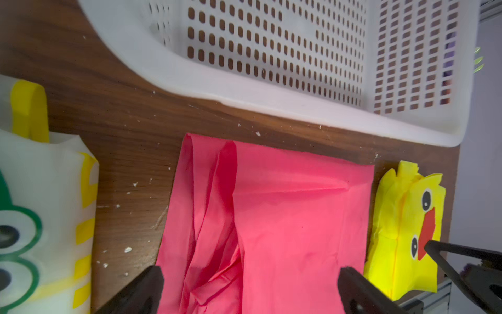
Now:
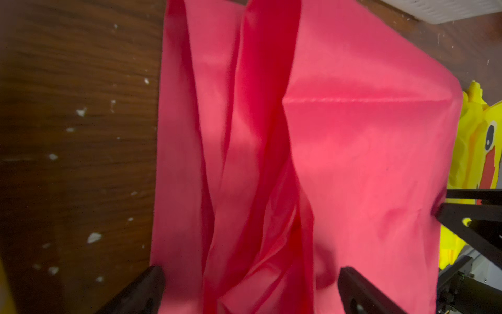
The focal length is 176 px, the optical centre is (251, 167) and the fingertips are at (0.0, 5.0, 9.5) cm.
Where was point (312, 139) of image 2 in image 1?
[248, 212]
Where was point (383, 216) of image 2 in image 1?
[302, 256]
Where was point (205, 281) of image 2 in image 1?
[185, 282]
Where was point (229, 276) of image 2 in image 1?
[200, 281]
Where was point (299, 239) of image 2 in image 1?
[240, 265]
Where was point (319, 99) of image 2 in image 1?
[253, 192]
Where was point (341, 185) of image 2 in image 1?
[271, 235]
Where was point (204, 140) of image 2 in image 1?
[196, 201]
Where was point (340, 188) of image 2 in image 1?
[271, 237]
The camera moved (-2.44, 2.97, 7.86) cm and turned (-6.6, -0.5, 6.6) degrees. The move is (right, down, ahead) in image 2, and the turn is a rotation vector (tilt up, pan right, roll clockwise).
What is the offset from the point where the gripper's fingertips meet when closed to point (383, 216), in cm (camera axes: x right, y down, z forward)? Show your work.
In image 1: (302, 256)
Lens distortion: small
Without the rotation = (302, 256) rotated by (6.6, 0.5, -6.6) degrees = (310, 226)
Shift in x = 310 − 383 = -73 px
Pixels from centre = 310 − 251 = 59 px
Depth = (focal length × move right − pixels from centre × move ahead) / shift = (176 × (-2.44) − 59 × 7.86) / (-73) = (-429.44 − 463.74) / (-73) = -893.18 / (-73) = 12.2 cm
Right of the camera ≈ 9.2 cm
Down from the camera ≈ 3.1 cm
Offset = (right, down, depth) − fingertips = (9.2, 3.1, 12.2) − (0.0, 5.0, 9.5) = (9.2, -1.9, 2.7) cm
Between the fingers? no
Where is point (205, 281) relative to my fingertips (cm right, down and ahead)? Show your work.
In image 1: (185, 282)
Lens distortion: small, but non-square pixels can throw off triangulation
Estimated depth ≈ 9.9 cm
Right of the camera ≈ -2.5 cm
Down from the camera ≈ 6.0 cm
Offset = (right, down, depth) − fingertips = (-2.5, 6.0, 9.9) − (0.0, 5.0, 9.5) = (-2.5, 1.0, 0.4) cm
Between the fingers? maybe
